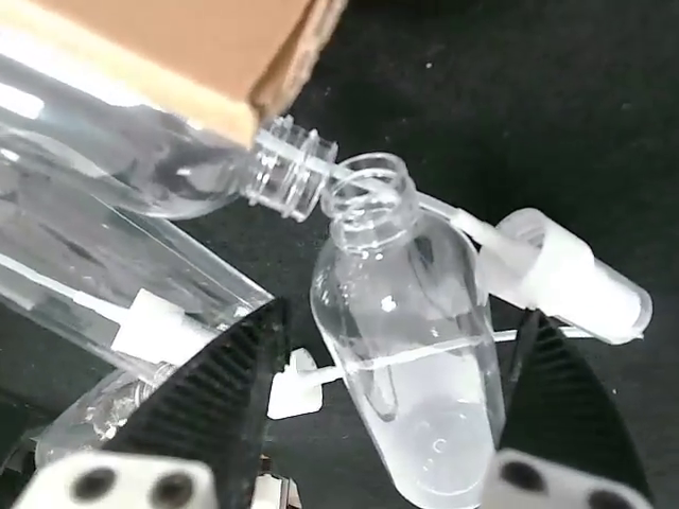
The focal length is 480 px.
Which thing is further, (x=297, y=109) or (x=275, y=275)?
(x=275, y=275)

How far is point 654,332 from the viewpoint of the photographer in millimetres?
144

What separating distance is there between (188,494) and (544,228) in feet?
0.298

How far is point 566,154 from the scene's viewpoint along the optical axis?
11.1cm

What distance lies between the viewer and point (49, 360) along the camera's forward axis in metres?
0.220

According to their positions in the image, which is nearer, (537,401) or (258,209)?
(537,401)

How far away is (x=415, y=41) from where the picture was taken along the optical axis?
101 mm

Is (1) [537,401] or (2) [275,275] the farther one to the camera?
(2) [275,275]

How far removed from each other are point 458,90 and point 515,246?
3.9cm

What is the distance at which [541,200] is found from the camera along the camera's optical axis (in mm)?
121

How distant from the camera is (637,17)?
0.091 meters

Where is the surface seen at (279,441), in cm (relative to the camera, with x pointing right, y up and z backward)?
(-2.6, -9.4, -23.8)

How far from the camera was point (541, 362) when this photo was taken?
0.330ft

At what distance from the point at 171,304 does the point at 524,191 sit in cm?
12.0

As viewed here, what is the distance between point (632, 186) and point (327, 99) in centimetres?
7.5

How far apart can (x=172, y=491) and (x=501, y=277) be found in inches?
3.36

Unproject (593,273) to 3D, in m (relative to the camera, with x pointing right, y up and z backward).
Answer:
(0.062, -0.006, -0.115)

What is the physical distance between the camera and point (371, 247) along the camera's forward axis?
0.341 feet

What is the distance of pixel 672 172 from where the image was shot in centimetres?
11.0

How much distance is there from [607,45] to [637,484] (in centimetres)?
7.9

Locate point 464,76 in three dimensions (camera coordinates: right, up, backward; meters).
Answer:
(0.028, 0.037, -0.104)

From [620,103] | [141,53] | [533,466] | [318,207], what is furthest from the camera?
[318,207]

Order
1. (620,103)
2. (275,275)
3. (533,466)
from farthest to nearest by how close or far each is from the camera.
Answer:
1. (275,275)
2. (620,103)
3. (533,466)
